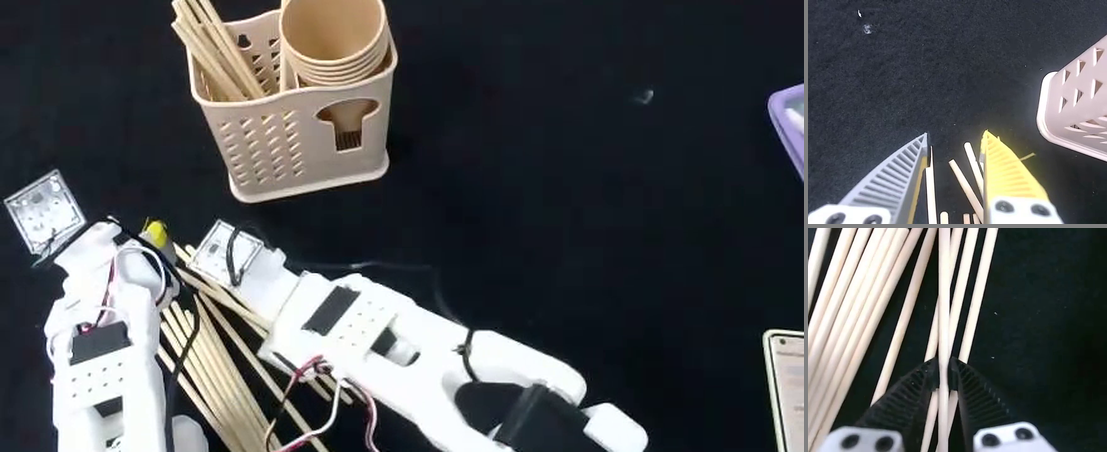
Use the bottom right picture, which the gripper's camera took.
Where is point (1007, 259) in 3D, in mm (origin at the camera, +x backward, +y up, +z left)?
(-117, 43, -29)

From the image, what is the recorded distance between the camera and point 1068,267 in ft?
0.386

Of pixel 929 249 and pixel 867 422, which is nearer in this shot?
pixel 867 422

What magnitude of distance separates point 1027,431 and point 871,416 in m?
0.061

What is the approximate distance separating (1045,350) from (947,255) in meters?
0.077

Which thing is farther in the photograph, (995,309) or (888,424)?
(995,309)

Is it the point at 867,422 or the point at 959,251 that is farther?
the point at 959,251

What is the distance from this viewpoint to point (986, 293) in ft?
0.392

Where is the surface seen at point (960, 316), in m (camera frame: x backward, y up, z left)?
(-0.122, 0.012, -0.003)

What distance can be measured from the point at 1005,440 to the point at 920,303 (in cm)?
8.1

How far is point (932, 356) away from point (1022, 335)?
0.054 m

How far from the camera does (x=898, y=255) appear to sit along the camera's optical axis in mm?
115

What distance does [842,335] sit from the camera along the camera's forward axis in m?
0.122

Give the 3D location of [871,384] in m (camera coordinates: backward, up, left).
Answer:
(-0.127, -0.028, 0.050)

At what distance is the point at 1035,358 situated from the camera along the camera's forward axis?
125mm

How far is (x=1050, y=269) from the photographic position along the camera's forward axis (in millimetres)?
118

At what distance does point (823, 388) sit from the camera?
0.125m

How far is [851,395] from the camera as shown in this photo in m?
0.128

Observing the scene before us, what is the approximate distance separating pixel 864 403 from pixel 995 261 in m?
0.113

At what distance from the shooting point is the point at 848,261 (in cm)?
11.5

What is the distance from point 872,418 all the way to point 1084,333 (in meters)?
0.119
